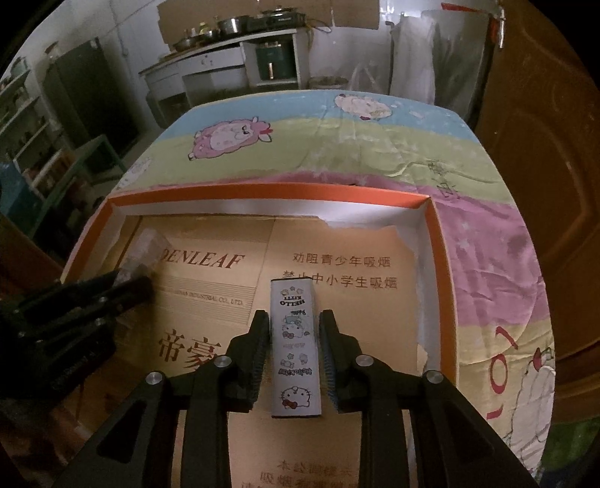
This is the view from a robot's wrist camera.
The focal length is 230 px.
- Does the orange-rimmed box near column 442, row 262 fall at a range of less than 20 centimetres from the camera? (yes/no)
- Yes.
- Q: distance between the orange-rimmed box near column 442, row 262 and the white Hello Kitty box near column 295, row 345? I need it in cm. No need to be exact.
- About 9 centimetres.
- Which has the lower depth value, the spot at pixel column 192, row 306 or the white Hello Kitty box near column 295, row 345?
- That's the white Hello Kitty box near column 295, row 345.
